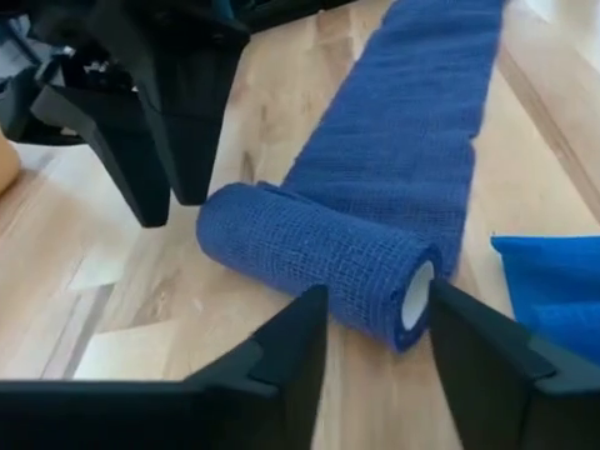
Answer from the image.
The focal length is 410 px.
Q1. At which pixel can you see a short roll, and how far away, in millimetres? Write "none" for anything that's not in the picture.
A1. column 318, row 261, 138 mm

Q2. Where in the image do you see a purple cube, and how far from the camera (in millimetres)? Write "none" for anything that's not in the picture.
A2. none

